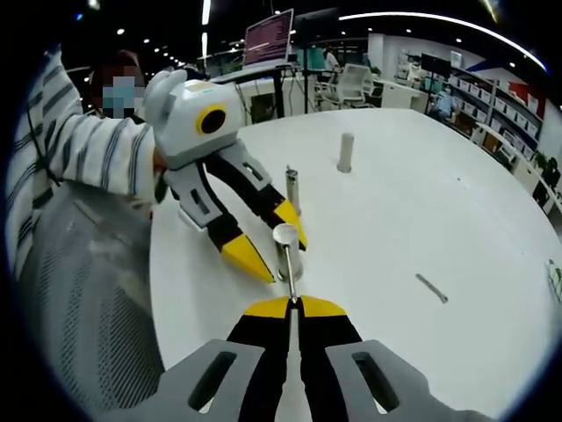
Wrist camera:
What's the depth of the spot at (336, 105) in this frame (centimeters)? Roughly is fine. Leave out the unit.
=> 228
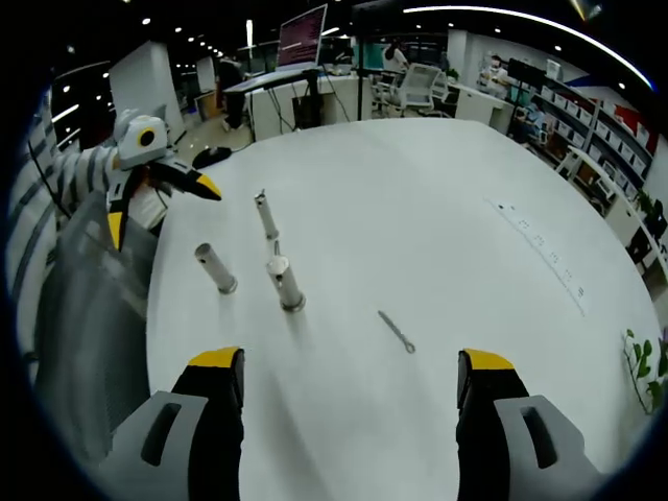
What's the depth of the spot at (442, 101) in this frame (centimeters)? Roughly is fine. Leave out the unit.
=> 255
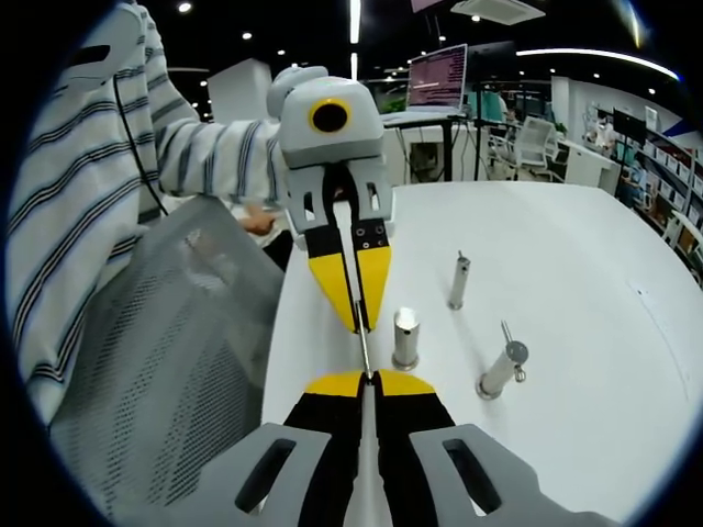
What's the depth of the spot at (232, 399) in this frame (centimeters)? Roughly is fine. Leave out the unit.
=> 19
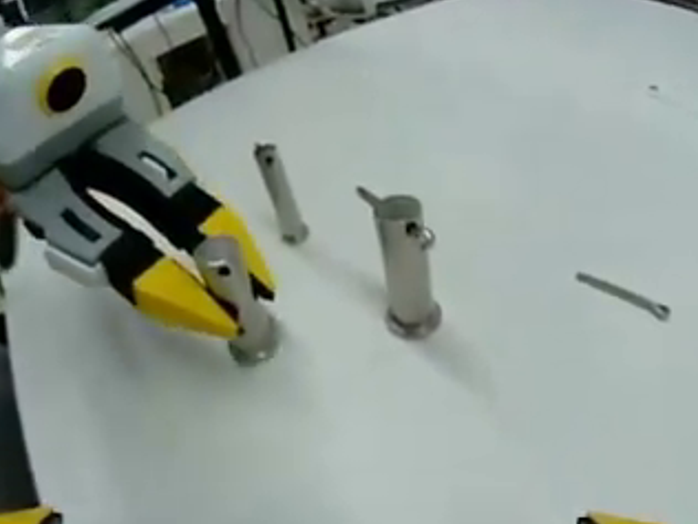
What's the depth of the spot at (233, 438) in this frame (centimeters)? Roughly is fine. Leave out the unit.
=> 19
